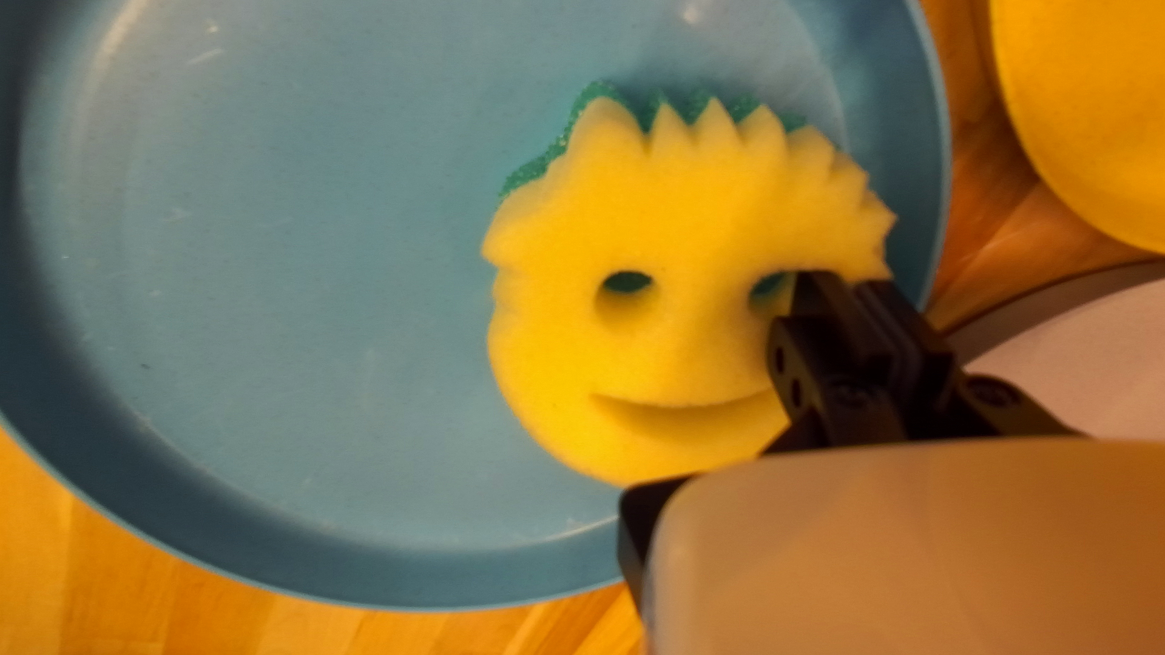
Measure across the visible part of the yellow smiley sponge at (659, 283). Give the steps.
Actual span ≈ 9.4 cm
Edges: (546, 448), (776, 115)
Span in the image = √((776 - 546)² + (448 - 115)²) = 405 px
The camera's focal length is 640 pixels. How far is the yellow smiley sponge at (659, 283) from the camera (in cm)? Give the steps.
Depth = focal length × actual span / span in the image = 640 × 9.4 / 405 = 14.9 cm
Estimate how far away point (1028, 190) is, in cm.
20.2
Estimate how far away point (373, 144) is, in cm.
15.9
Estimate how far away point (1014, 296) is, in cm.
22.8
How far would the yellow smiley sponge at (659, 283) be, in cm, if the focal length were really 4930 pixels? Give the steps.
Depth = focal length × actual span / span in the image = 4930 × 9.4 / 405 = 114.4 cm
